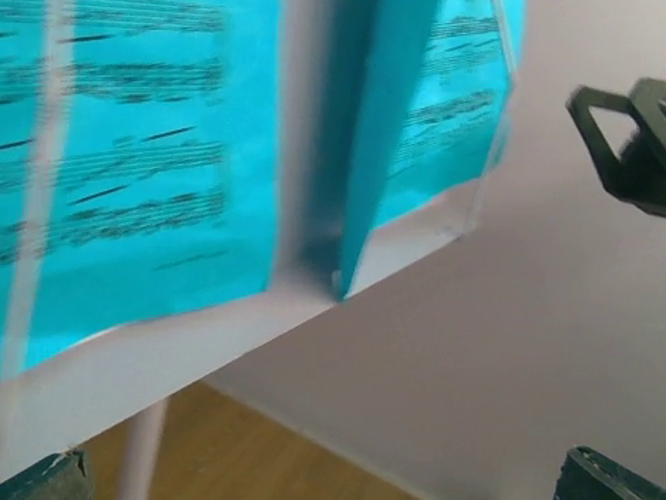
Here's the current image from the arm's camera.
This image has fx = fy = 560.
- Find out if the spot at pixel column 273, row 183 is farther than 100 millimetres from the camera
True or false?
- true
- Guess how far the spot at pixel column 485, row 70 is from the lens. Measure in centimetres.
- About 33.7 centimetres from the camera.
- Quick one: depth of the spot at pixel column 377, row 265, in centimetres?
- Depth: 29.2 centimetres.
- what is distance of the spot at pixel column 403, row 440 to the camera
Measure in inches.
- 33.6 inches or so.
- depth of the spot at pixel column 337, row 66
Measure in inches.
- Close to 9.6 inches.
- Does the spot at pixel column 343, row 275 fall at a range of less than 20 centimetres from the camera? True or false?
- false
